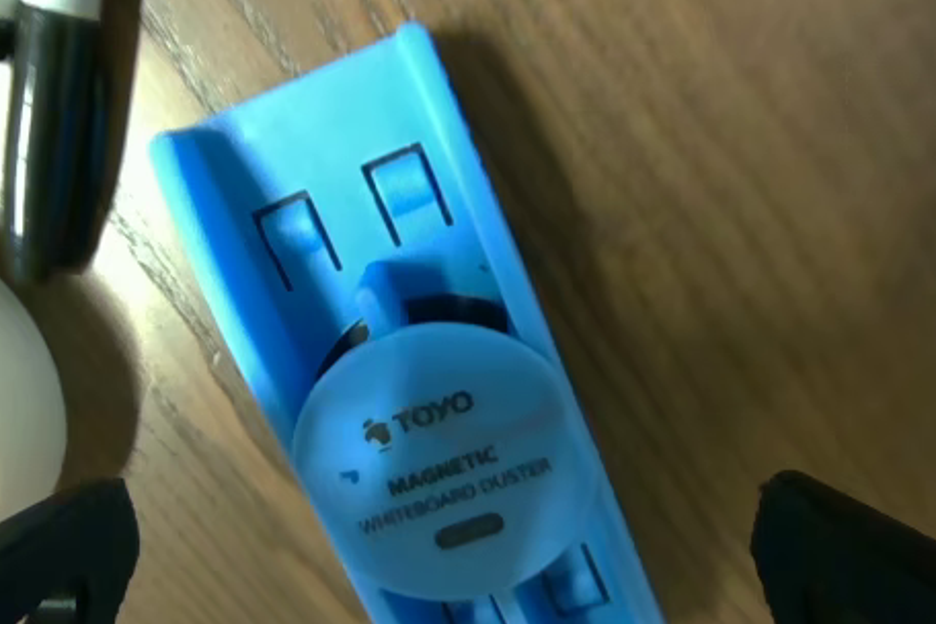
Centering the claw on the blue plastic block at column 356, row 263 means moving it 1.5cm left and 2.2cm up.
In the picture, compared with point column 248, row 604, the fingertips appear higher.
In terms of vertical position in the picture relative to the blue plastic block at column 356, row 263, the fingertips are further down.
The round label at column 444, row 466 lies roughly 2.0cm from the fingertips.
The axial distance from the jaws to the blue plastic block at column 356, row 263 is 4.3cm.
